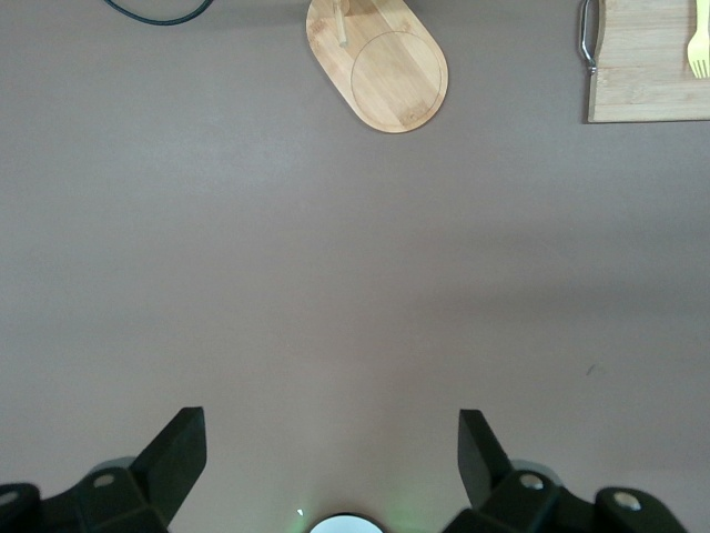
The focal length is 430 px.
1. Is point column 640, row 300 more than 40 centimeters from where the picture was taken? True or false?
True.
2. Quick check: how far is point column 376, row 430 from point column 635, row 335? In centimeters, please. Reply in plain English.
Going straight from point column 376, row 430 to point column 635, row 335 covers 41.8 centimeters.
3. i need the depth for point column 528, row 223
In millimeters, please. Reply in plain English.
The estimated depth of point column 528, row 223 from the camera is 613 millimeters.
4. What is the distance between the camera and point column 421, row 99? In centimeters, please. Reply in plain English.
From the lens, point column 421, row 99 is about 57.6 centimeters away.
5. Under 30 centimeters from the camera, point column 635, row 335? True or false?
False.
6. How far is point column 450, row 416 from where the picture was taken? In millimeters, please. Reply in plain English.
In this image, the depth of point column 450, row 416 is roughly 675 millimeters.
